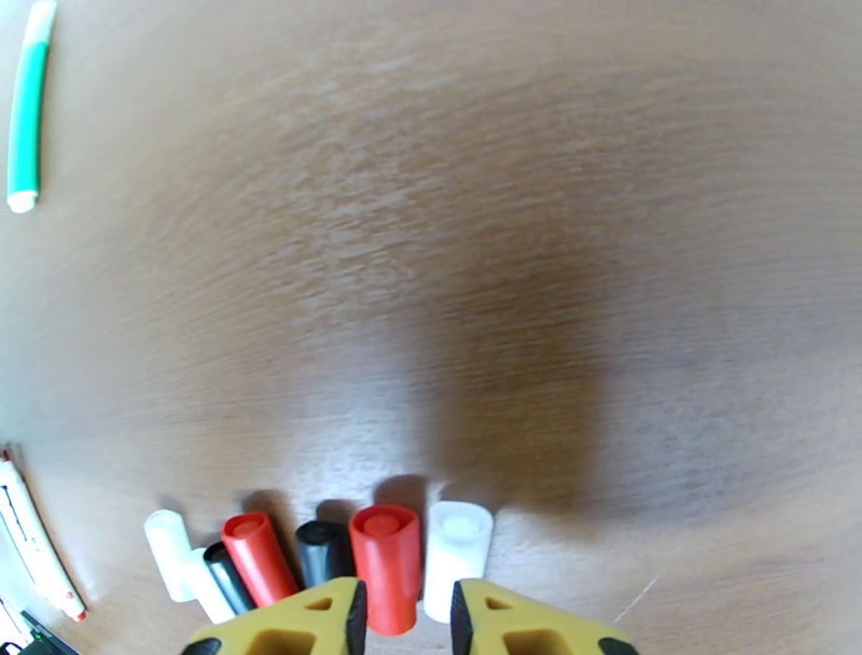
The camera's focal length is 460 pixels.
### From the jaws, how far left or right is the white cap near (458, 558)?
0.3 inches right

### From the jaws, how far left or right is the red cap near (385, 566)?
0.4 inches left

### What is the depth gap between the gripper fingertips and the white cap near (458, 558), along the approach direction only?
around 0.6 inches

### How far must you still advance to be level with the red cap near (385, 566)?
around 0.6 inches

